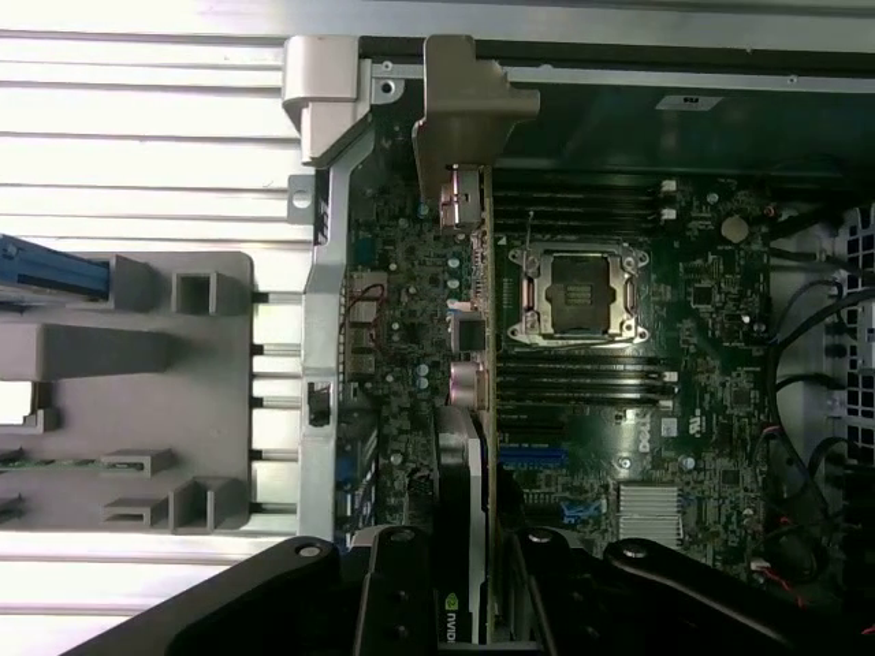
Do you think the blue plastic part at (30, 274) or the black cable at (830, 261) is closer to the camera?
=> The blue plastic part
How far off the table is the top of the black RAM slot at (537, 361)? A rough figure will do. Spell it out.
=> Seventeen millimetres
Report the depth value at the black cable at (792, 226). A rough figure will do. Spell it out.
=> Four hundred eight millimetres
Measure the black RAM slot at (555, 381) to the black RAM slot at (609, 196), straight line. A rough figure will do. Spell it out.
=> One hundred forty-one millimetres
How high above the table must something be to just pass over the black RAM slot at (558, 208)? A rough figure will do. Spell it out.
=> Nineteen millimetres
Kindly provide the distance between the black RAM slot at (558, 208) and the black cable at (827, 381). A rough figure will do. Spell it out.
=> Two hundred forty-four millimetres
